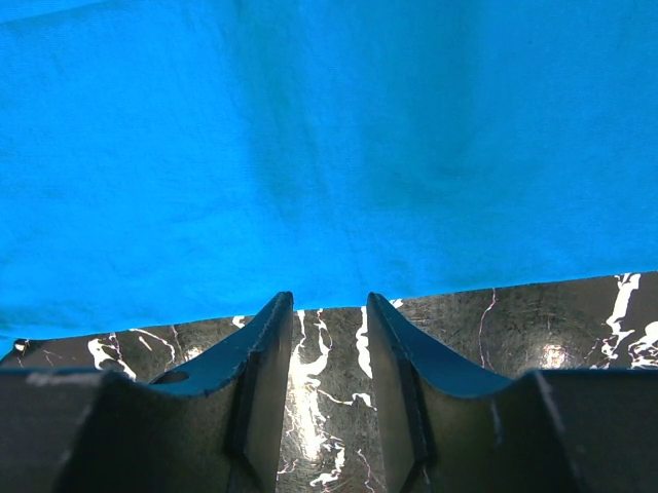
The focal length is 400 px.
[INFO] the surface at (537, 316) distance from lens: 20 centimeters
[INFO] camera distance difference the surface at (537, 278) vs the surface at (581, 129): 3 centimeters
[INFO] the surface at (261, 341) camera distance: 10 centimeters
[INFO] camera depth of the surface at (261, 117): 16 centimeters
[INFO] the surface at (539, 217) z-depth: 17 centimeters
